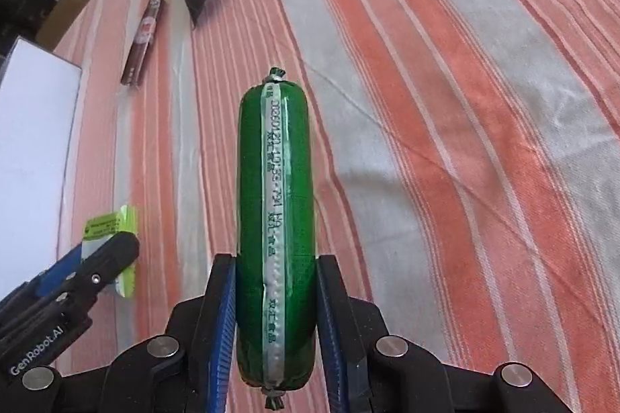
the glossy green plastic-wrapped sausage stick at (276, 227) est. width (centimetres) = 2.2
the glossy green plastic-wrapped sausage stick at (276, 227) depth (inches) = 4.3
